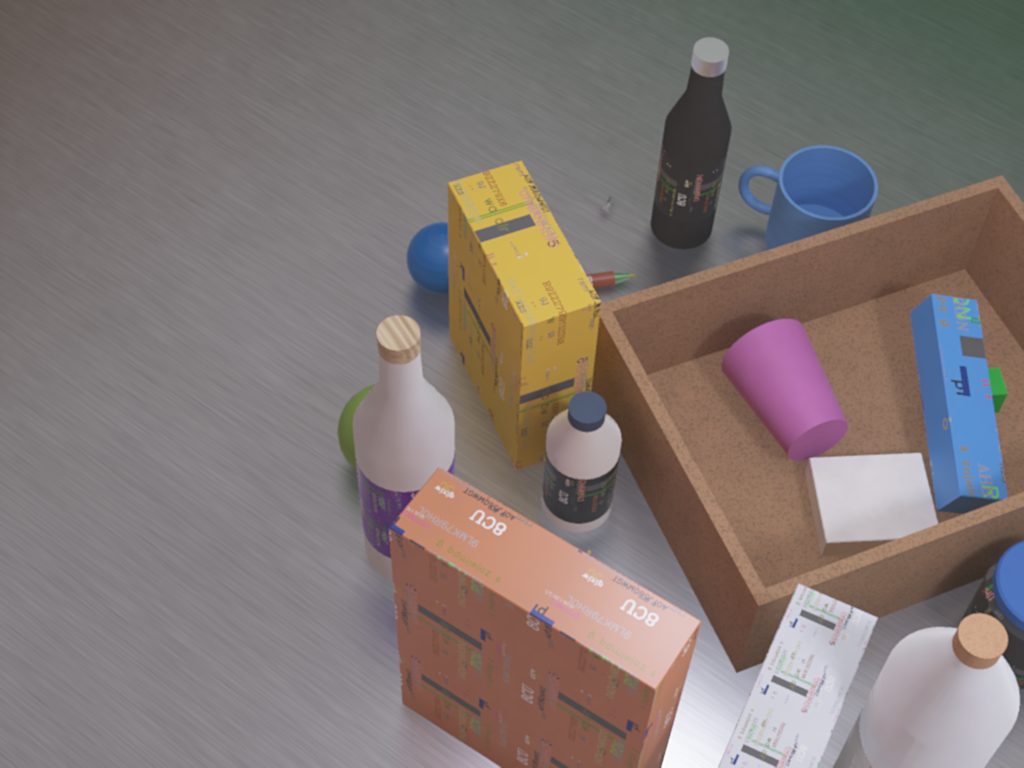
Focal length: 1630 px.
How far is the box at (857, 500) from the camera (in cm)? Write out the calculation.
Real span ~ 10.2 cm
Edges: (812, 510), (928, 487)
Span in pixels = sqrt((928 - 812)**2 + (510 - 487)**2) = 118 px
Distance = focal length * real span / span in pixels = 1630 * 10.2 / 118 = 140.9 cm
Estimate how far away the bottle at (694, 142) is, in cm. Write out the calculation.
Real span ~ 5.8 cm
Edges: (663, 137), (727, 149)
Span in pixels = sqrt((727 - 663)**2 + (149 - 137)**2) = 65 px
Distance = focal length * real span / span in pixels = 1630 * 5.8 / 65 = 145.4 cm
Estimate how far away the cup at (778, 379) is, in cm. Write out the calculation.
Real span ~ 12.1 cm
Edges: (753, 329), (816, 455)
Span in pixels = sqrt((816 - 753)**2 + (455 - 329)**2) = 141 px
Distance = focal length * real span / span in pixels = 1630 * 12.1 / 141 = 139.9 cm
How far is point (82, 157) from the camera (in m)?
1.61
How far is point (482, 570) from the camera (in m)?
1.04
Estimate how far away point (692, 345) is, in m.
1.46
